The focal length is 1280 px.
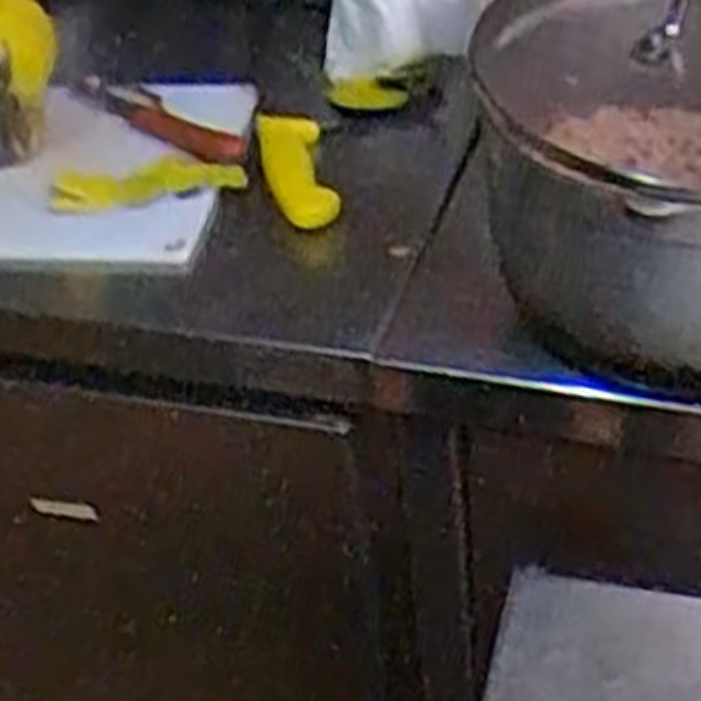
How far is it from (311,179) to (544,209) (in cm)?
24.0

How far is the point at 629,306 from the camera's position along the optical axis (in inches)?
24.67

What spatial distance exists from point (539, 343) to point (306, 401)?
0.144 metres

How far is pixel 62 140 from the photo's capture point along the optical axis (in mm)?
883

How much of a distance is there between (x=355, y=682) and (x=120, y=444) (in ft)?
0.758

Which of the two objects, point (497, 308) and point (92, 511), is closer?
point (497, 308)

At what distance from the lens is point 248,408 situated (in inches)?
30.14

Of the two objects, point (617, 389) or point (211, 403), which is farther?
point (211, 403)

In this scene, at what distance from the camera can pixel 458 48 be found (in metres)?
0.893

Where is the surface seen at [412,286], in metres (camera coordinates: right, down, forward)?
(0.036, -0.037, 0.748)

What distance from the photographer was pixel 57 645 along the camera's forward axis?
92.9 centimetres

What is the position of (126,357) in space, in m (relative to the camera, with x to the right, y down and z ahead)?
(-0.137, 0.004, 0.779)

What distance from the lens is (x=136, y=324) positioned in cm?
76.6

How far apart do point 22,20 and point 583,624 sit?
1.689ft

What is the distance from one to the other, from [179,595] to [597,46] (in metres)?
0.462

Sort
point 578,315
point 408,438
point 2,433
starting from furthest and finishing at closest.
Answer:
point 2,433 > point 408,438 > point 578,315

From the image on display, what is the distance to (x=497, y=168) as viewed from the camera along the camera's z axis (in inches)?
24.28

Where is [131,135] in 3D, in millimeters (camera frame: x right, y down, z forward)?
(-148, -146, 870)

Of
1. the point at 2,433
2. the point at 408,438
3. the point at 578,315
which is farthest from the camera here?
the point at 2,433

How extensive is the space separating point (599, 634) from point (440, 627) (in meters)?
0.274

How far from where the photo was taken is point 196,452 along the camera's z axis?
811 mm

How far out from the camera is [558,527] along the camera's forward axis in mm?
783

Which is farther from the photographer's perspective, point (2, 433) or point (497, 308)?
point (2, 433)
